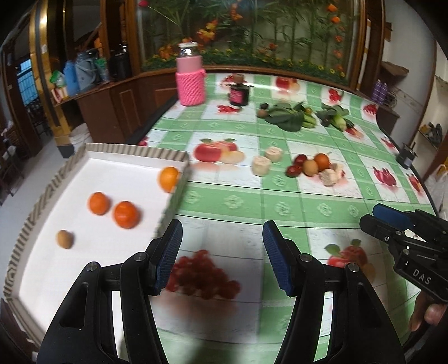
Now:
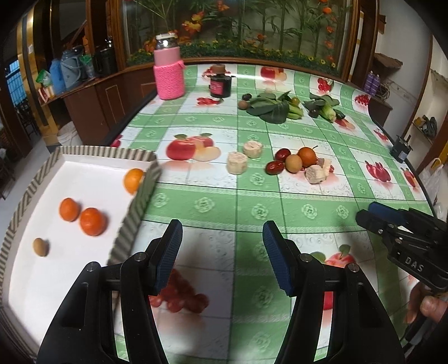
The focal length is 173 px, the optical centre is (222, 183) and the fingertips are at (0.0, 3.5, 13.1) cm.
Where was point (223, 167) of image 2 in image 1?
[248, 169]
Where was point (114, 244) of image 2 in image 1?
[155, 233]
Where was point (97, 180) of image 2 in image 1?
[128, 177]
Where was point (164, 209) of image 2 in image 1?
[196, 205]
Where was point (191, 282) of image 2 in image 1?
[225, 270]
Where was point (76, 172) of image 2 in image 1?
[103, 169]
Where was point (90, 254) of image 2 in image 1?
[123, 245]
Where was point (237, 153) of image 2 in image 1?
[261, 157]
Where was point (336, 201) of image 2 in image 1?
[348, 201]
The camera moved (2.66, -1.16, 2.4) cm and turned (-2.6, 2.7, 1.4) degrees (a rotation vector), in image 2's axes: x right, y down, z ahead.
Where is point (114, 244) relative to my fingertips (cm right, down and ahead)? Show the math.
Match in image 1: (155, 233)
Lens distortion: too large to triangulate
Estimated depth ≈ 12.4 cm
Right of the camera ≈ -9.4 cm
Down from the camera ≈ 5.3 cm
Offset = (right, down, depth) - fingertips = (-9.4, 5.3, 12.4) - (0.0, 3.5, 13.1) = (-9.4, 1.8, -0.7) cm
Between the fingers? no
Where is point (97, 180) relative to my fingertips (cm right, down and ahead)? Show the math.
Match in image 1: (128, 177)
Lens distortion: too large to triangulate
Estimated depth ≈ 20.9 cm
Right of the camera ≈ -18.5 cm
Down from the camera ≈ -0.5 cm
Offset = (right, down, depth) - fingertips = (-18.5, -0.5, 20.9) - (0.0, 3.5, 13.1) = (-18.5, -4.0, 7.8) cm
Between the fingers? no
